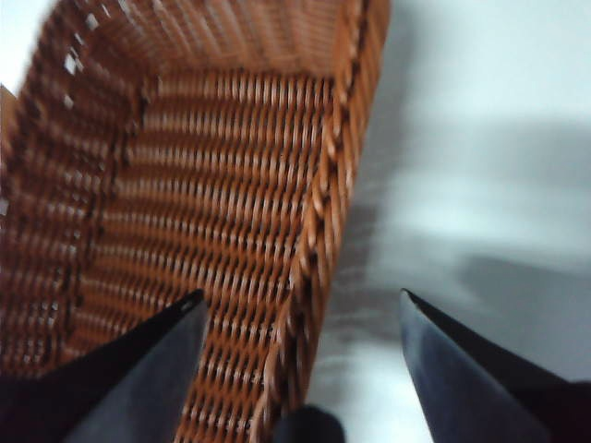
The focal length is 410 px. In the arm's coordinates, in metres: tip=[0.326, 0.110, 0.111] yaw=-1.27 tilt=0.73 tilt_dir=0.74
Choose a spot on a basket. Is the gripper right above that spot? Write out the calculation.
Basket: pixel (181, 151)
Spot straight below the gripper: (367, 328)
Gap right in the image ≈ -0.105 m
Gap up in the image ≈ 0.102 m
Image right, in the arm's axes = (cos(yaw), sin(yaw)) = (cos(-1.27), sin(-1.27)) = (0.296, -0.955)
Image up, in the arm's axes = (-sin(yaw), cos(yaw)) = (0.955, 0.296)
Move = gap right × image right + gap up × image up = -0.105 × (0.296, -0.955) + 0.102 × (0.955, 0.296) = (0.066, 0.130) m
Target = tip + move = (0.326, 0.110) + (0.066, 0.130) = (0.392, 0.240) m
Distance to move = √(0.066² + 0.130²) = 0.146 m
Lined up (within 0.02 m)? 0.146 ≥ 0.02, so no
